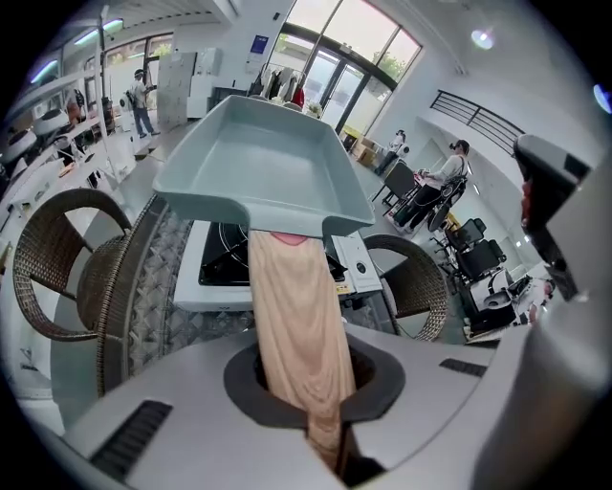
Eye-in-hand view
closer: the black cooktop at (222, 269) or the spot at pixel (231, 144) ... the spot at pixel (231, 144)
distance from camera to the spot at pixel (417, 278) ... 62.0 centimeters
estimated depth of the spot at pixel (399, 177) ... 177.6 centimeters
the black cooktop at (222, 269) to the spot at pixel (422, 191) dist ... 281.4 centimeters
the spot at pixel (236, 326) range from camera ... 23.1 centimeters
the spot at pixel (422, 191) depth (from camera) ... 193.1 centimeters
